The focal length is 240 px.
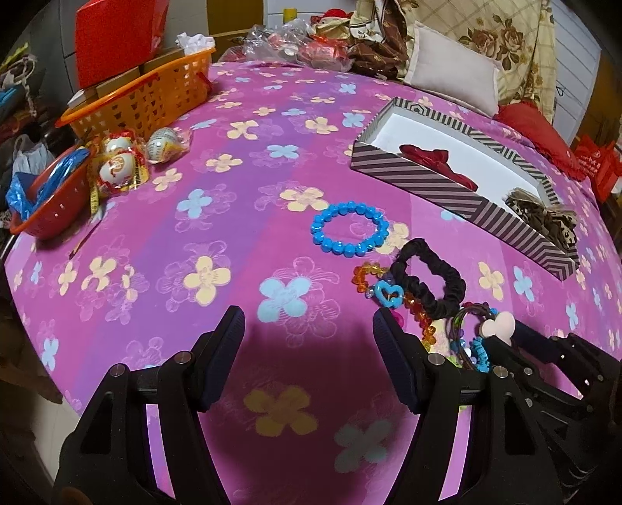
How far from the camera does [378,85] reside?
1.634 feet

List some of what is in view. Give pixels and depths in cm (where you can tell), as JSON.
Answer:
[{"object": "black scrunchie", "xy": [429, 277]}, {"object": "blue bead bracelet", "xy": [349, 228]}, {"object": "orange basket", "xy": [144, 96], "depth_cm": 24.3}, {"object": "red bowl", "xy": [47, 205]}, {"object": "pink mouse-shaped charm", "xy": [500, 326], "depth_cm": 13.7}, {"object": "striped box", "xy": [447, 194], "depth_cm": 21.0}]

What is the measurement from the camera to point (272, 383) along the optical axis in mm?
133

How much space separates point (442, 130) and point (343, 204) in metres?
0.299

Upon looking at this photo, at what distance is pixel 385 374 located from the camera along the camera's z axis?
0.136 m

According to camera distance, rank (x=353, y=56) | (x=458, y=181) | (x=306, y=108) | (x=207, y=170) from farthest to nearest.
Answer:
(x=353, y=56) → (x=306, y=108) → (x=207, y=170) → (x=458, y=181)

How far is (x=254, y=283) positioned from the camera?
0.564ft

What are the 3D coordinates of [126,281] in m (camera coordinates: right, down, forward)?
(-0.159, 0.024, 0.166)

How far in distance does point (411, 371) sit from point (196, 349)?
79mm

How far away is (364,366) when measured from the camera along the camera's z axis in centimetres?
14.0

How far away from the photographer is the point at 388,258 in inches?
7.42

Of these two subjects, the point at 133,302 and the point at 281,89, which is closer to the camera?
the point at 133,302

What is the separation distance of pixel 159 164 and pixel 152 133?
0.109 m

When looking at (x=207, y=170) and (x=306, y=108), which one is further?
(x=306, y=108)

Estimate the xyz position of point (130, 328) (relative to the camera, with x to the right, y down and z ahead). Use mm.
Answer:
(-138, 58, 143)

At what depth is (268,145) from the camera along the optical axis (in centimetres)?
27.9

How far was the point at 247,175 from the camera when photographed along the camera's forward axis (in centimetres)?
24.3
